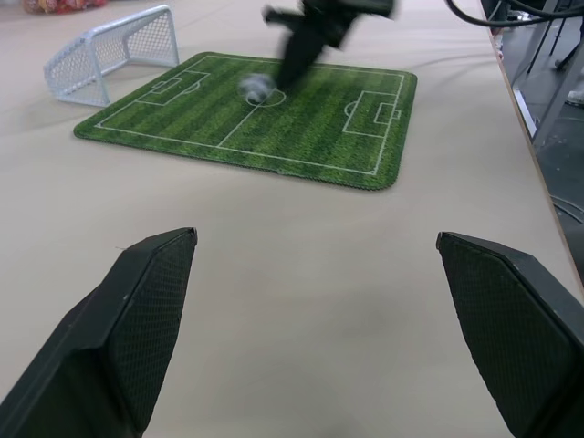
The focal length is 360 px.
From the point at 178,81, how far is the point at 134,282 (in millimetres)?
303

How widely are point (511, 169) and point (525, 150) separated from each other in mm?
30

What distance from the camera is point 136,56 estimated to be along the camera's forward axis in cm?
37.0

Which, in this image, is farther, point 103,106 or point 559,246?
point 103,106

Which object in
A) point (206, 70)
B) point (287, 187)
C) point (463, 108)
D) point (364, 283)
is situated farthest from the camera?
point (206, 70)

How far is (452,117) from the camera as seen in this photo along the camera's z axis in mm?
271

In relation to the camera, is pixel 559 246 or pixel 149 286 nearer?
pixel 149 286

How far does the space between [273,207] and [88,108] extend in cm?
20.1

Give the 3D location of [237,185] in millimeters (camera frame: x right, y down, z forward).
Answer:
(-31, -20, 209)

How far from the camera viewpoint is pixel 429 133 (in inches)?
9.90

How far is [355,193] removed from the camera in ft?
0.660

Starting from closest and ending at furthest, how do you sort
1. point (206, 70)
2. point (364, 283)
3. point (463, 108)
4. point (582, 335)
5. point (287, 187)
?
point (582, 335)
point (364, 283)
point (287, 187)
point (463, 108)
point (206, 70)

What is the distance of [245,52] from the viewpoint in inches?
15.32

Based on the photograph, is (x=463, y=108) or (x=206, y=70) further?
(x=206, y=70)

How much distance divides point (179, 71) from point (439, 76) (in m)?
0.248

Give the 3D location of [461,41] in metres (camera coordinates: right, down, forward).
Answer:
(0.199, -0.211, 0.418)

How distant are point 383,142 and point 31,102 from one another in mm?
296

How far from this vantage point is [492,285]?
0.077m

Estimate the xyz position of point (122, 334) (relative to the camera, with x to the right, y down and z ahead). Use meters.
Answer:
(-0.029, 0.020, 0.061)

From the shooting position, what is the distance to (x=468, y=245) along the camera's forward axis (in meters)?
0.088

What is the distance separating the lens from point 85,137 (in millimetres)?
252

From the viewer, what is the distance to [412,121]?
10.42 inches

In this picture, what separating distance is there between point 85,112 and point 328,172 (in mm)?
208
